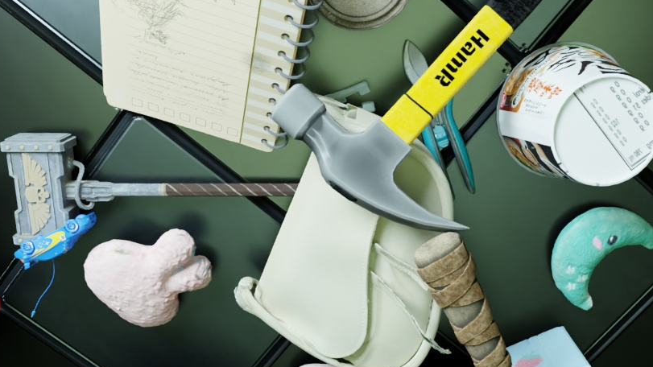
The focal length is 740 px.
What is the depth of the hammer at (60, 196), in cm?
67.8
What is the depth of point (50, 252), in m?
0.633
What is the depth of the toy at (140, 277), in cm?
68.6
